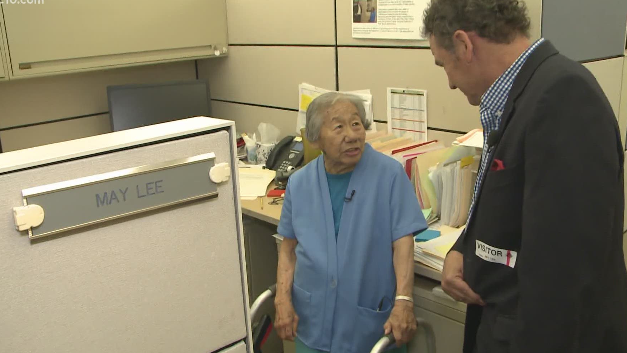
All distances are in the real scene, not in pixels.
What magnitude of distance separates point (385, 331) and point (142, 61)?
1908mm

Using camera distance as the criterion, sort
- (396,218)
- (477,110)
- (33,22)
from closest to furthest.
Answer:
(396,218) < (477,110) < (33,22)

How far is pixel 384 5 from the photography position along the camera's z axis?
2239 millimetres

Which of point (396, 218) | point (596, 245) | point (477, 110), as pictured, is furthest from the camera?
point (477, 110)

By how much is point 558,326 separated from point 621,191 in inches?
12.8

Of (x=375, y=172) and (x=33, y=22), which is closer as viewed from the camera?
(x=375, y=172)

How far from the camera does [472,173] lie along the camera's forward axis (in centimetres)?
184

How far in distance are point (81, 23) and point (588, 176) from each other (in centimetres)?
230

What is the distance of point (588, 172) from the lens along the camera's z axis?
3.32 feet

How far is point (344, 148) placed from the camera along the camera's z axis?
173 cm

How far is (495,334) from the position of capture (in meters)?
1.20

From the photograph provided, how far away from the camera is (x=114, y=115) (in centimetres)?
280

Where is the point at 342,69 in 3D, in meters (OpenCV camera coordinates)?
(0.13, -0.48, 2.53)

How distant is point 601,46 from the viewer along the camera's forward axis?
1838mm

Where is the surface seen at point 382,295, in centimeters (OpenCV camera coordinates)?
(21, 36, 170)

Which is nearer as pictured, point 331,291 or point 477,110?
point 331,291

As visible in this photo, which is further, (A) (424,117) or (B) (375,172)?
(A) (424,117)

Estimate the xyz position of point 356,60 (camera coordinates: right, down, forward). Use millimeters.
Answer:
(190, -509, 2443)

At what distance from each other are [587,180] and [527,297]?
0.25m

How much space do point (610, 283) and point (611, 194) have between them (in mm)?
244

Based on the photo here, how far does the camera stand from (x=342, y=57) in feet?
8.23

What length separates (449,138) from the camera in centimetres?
215

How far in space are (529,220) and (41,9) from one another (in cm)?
225
